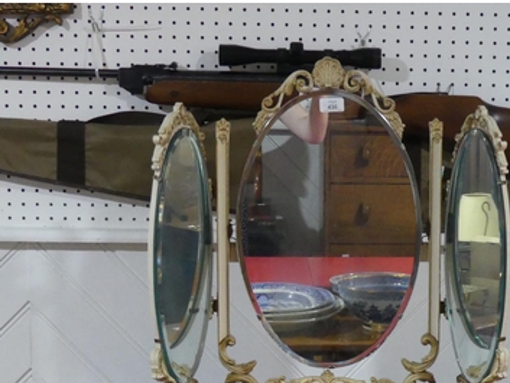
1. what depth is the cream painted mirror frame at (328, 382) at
Approx. 247.4 cm
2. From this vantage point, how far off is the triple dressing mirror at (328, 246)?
Approx. 244.6 cm
